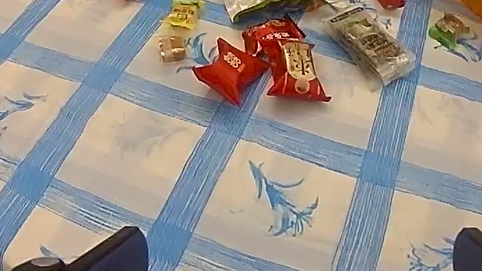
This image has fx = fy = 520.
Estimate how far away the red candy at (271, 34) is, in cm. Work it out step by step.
True size ≈ 5.0 cm
Opposite edges: (245, 46), (296, 25)
Size in the image = √((296 − 245)² + (46 − 25)²) = 55 px
Depth = focal length × true size / size in the image = 520 × 5.0 / 55 = 47.3 cm
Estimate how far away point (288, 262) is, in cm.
34.0
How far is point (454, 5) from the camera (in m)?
0.537
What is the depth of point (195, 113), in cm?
41.0
